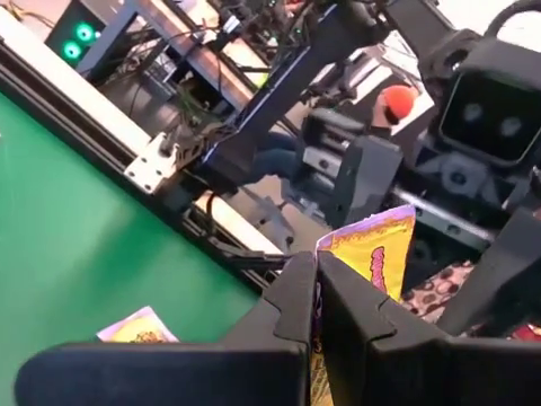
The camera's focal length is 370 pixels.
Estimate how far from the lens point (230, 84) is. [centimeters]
149.0 centimeters
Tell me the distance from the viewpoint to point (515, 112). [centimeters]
16.6 centimeters
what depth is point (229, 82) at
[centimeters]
148.7 centimeters
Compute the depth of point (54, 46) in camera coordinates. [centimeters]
189.9 centimeters
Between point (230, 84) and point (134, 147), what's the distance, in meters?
0.938 meters
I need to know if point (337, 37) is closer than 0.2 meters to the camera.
no
